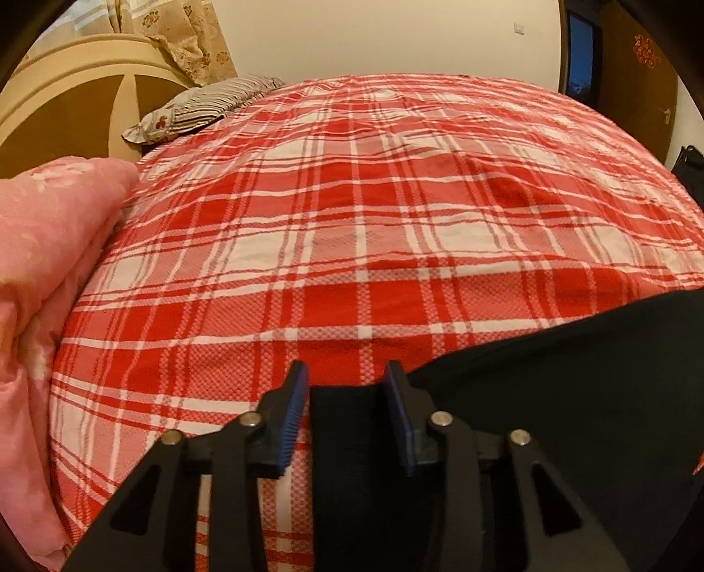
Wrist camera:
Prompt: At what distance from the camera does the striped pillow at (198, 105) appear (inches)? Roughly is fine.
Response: Around 21 inches.

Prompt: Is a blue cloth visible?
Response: No

